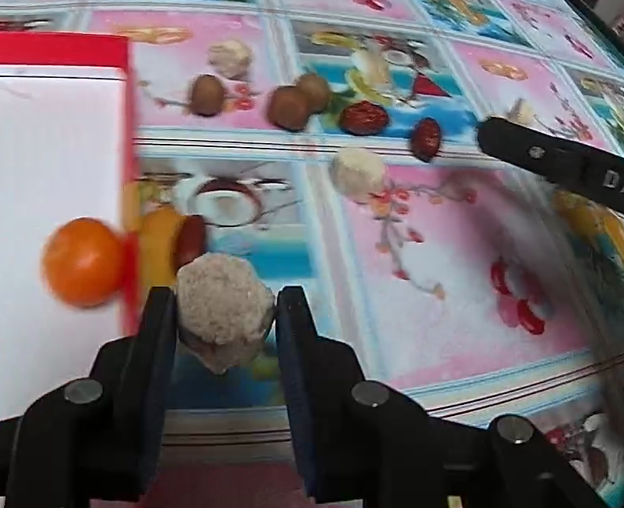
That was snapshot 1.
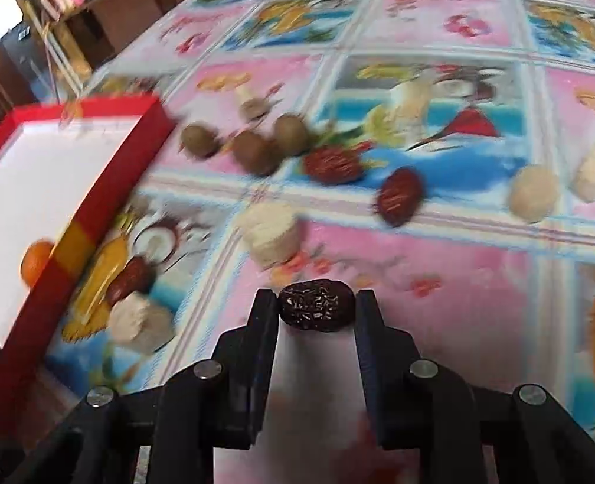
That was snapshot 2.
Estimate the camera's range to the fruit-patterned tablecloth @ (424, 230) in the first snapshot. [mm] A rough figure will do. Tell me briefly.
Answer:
Approximately 246 mm.
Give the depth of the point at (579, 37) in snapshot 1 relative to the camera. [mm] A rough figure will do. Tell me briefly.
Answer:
Roughly 506 mm.
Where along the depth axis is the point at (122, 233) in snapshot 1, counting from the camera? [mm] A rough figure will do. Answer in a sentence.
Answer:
Its depth is about 174 mm.
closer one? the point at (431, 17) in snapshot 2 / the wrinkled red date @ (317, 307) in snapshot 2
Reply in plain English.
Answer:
The wrinkled red date @ (317, 307) in snapshot 2, by the look of it.
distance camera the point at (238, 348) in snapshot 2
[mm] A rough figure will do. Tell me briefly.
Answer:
Estimated at 92 mm.
